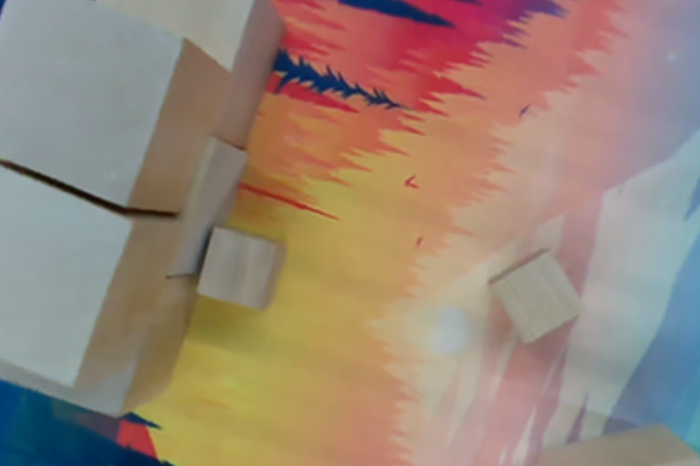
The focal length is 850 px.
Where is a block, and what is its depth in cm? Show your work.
Pixel: (99, 100)
Endpoints: (62, 184), (128, 17)
Size in pixels = √((128 - 62)² + (184 - 17)²) = 180 px
Physical size ≈ 5.8 cm
Depth = focal length · physical size / size in pixels = 850 · 5.8 / 180 = 27.4 cm
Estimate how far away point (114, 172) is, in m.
0.278
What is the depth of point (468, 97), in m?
0.391
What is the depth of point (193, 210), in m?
0.339
